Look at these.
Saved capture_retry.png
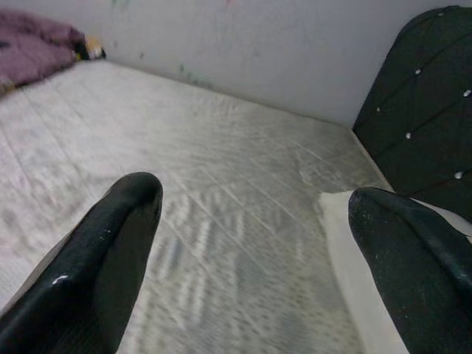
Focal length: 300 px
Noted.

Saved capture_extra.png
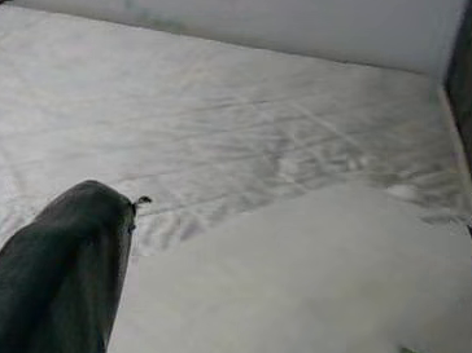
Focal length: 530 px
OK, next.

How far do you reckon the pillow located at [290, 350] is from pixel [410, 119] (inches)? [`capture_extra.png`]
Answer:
approximately 32.0in
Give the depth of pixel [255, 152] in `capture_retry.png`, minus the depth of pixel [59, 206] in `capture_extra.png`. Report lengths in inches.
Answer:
34.8in
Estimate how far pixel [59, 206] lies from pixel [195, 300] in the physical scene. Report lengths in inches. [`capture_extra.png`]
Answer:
approximately 12.7in
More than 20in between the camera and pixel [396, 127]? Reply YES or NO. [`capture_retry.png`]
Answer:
YES
